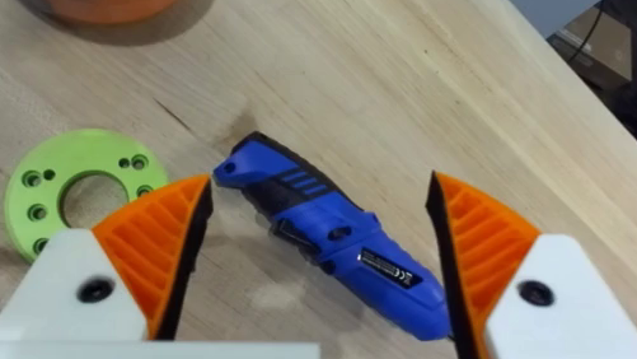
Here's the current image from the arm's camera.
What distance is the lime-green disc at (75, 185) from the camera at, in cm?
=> 28.3 cm
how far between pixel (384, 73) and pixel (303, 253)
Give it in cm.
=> 16.7 cm
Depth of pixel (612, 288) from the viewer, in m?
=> 0.451 m
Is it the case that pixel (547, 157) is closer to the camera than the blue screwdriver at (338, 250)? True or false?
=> false
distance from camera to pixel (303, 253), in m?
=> 0.328 m
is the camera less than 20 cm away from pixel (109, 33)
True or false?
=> false
